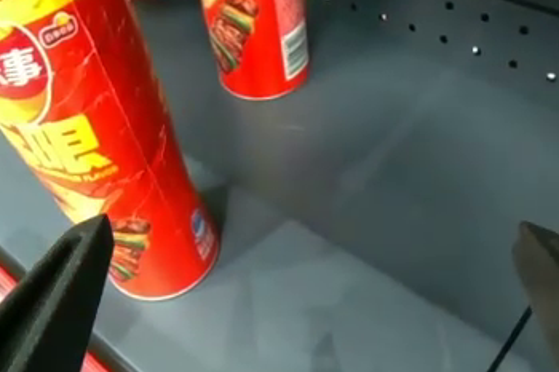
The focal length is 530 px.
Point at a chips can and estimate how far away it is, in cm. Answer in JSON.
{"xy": [31, 26], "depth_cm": 14.9}
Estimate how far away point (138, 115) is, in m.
0.195
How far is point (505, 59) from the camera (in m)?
0.332
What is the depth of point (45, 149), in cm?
19.0
